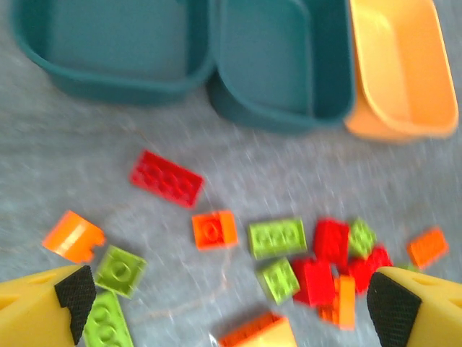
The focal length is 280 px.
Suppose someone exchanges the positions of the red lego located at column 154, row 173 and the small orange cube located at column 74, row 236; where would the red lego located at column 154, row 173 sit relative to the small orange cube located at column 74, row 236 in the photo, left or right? Left.
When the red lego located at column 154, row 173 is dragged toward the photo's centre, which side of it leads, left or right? Right.
